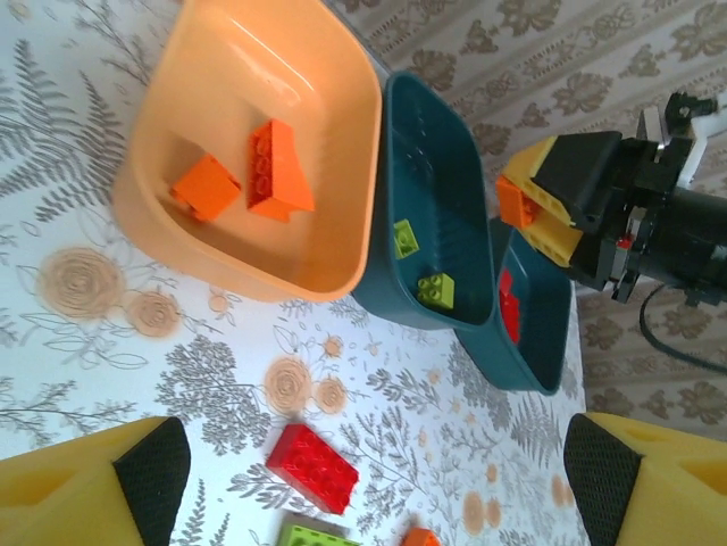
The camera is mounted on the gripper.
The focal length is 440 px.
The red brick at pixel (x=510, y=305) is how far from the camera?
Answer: Around 566 mm.
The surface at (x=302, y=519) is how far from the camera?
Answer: Around 300 mm.
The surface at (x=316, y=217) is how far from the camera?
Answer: Around 364 mm.
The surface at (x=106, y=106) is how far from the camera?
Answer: Around 270 mm.
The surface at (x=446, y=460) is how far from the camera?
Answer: Around 432 mm.
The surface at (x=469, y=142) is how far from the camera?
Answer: Around 501 mm.
